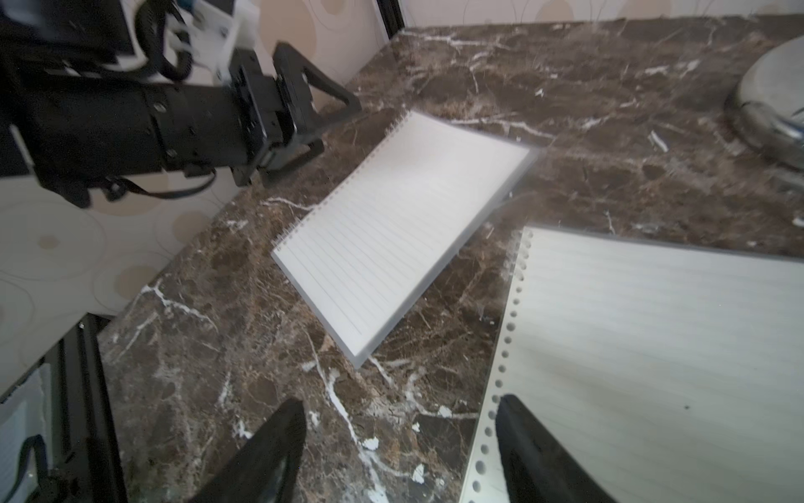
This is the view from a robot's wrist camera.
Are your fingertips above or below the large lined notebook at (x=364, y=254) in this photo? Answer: Below.
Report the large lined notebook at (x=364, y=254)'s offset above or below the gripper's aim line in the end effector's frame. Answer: Down by 48 mm.
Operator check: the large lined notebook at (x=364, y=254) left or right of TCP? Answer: left
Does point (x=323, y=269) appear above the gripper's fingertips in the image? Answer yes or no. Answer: Yes.
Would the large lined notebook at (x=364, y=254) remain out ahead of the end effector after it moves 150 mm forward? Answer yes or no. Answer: Yes.
